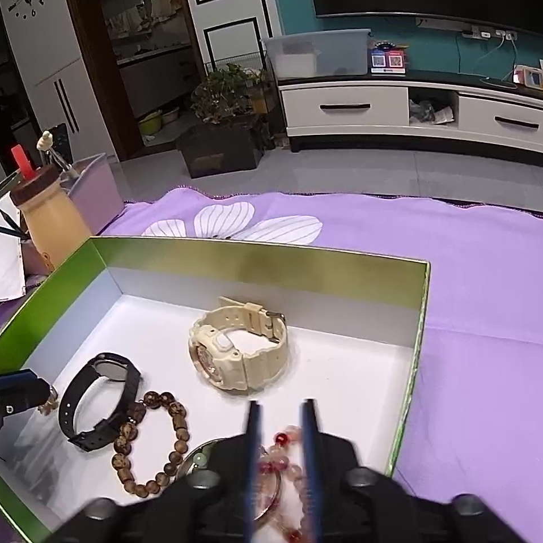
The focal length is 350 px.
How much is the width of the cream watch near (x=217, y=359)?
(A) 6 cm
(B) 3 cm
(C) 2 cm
(A)
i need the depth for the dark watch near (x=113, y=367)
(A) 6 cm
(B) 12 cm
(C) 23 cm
(C)
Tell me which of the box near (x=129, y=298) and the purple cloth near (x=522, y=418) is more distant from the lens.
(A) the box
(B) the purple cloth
(A)
